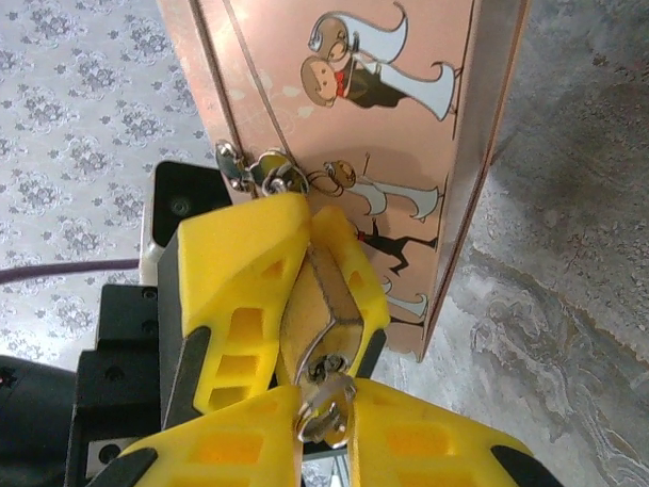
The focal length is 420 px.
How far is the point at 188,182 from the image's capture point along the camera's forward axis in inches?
7.43

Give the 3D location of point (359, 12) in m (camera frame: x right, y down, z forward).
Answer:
(0.007, -0.049, 0.087)

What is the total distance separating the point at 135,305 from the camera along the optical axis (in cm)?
15.4

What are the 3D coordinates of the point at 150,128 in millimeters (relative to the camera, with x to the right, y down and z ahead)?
(-240, -159, 571)

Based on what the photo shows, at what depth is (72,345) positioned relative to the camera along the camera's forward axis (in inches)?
23.45

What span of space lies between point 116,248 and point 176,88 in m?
0.238

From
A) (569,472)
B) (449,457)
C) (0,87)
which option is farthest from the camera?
(0,87)

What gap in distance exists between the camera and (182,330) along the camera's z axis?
101 mm

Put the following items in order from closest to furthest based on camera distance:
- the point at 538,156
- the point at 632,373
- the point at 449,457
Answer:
the point at 449,457
the point at 632,373
the point at 538,156

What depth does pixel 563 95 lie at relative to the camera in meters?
0.233

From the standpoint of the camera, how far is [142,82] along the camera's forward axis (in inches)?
22.17

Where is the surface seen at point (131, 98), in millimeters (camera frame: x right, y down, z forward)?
(-264, -198, 564)

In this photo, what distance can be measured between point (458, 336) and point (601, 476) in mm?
145

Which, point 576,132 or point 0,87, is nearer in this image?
point 576,132

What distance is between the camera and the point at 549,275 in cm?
22.5

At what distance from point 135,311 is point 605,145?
221 millimetres

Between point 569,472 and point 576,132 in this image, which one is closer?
point 569,472

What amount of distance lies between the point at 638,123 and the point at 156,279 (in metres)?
0.218

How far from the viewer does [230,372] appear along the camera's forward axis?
0.110 metres

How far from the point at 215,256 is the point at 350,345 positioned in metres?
0.040

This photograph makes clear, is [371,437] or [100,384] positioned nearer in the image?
[371,437]

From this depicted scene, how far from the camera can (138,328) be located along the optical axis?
149mm

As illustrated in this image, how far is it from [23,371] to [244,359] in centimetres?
13.5
